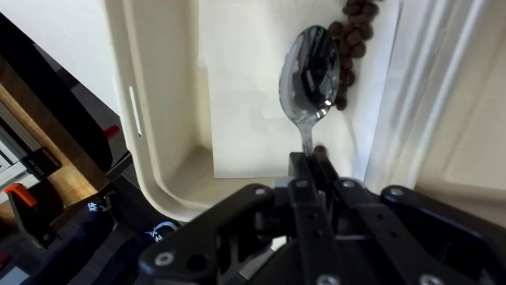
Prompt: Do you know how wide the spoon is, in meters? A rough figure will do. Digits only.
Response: 0.03

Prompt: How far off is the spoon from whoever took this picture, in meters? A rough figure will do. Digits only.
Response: 0.16

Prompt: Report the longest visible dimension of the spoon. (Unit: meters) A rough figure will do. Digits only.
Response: 0.06

